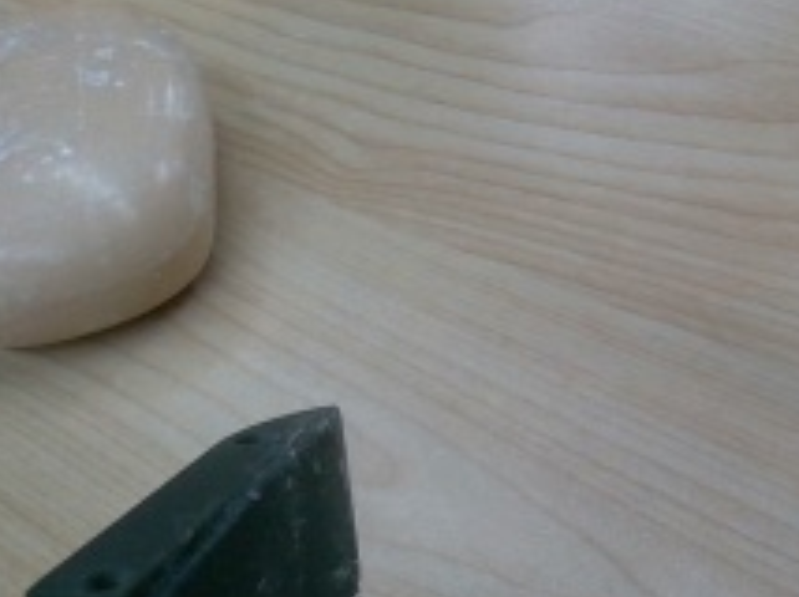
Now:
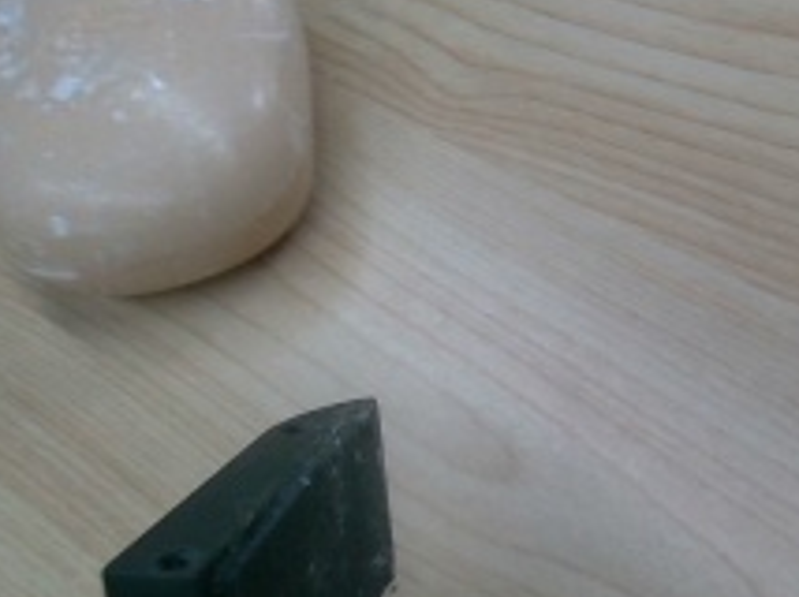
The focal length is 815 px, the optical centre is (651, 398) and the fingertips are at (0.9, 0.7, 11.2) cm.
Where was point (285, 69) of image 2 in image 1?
[189, 141]
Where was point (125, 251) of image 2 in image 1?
[26, 297]
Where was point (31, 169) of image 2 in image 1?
out of view
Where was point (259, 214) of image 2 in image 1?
[159, 262]
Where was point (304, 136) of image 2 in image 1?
[204, 198]
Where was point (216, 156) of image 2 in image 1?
[117, 211]
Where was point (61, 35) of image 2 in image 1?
out of view
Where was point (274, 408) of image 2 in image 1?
[172, 441]
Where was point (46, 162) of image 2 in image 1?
out of view
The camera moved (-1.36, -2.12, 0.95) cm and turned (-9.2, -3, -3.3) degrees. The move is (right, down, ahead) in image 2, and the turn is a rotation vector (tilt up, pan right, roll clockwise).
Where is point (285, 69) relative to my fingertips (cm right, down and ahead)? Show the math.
Match in image 1: (189, 141)
Lens distortion: small
Corrected for the turn = (189, 141) rotated by (9.2, 3, 3.3) degrees = (234, -29)
Parallax in y = -29 - 69 = -98 px
Pixels from centre = -29 - 398 = -427 px
Depth = (focal length * move down - pixels from centre * move ahead) / parallax = (815 * (-2.12) - (-427) * 0.95) / (-98) = (-1727.8 - (-405.65)) / (-98) = -1322.15 / (-98) = 13.5 cm
Right of the camera = (x - centre x) * depth / focal length = (285 - 651) * 13.5 / 815 = -6.1 cm
Down from the camera = (y - centre y) * depth / focal length = (69 - 398) * 13.5 / 815 = -5.4 cm
Offset = (right, down, depth) - fingertips = (-6.1, -5.4, 13.5) - (0.9, 0.7, 11.2) = (-7.0, -6.1, 2.3) cm
Between the fingers? no
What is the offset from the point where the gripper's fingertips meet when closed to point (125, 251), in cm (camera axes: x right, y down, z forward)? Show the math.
Match in image 1: (26, 297)
Lens distortion: small
Corrected for the turn = (26, 297) rotated by (9.2, 3, 3.3) degrees = (81, 132)
Parallax in y = 132 - 251 = -119 px
Pixels from centre = 132 - 398 = -266 px
Depth = (focal length * move down - pixels from centre * move ahead) / parallax = (815 * (-2.12) - (-266) * 0.95) / (-119) = (-1727.8 - (-252.7)) / (-119) = -1475.1 / (-119) = 12.4 cm
Right of the camera = (x - centre x) * depth / focal length = (125 - 651) * 12.4 / 815 = -8.0 cm
Down from the camera = (y - centre y) * depth / focal length = (251 - 398) * 12.4 / 815 = -2.2 cm
Offset = (right, down, depth) - fingertips = (-8.0, -2.2, 12.4) - (0.9, 0.7, 11.2) = (-8.9, -2.9, 1.2) cm
Between the fingers? no
